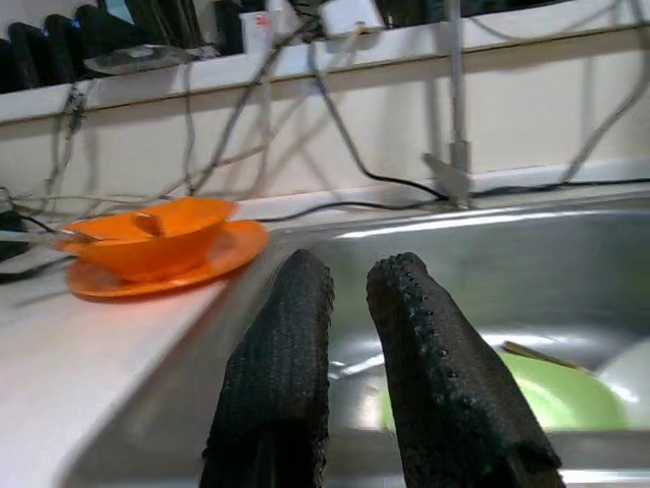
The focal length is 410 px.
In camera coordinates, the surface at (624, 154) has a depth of 55.8 cm.
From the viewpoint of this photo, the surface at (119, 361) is 28.1 cm away.
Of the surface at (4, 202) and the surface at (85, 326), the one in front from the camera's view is the surface at (85, 326).
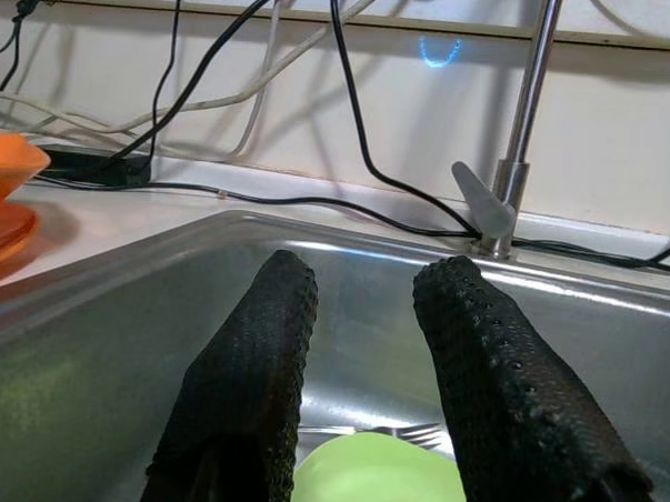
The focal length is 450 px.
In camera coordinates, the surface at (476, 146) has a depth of 44.6 cm.
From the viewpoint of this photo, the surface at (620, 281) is 37.1 cm away.
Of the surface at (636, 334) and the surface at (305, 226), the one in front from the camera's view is the surface at (636, 334).
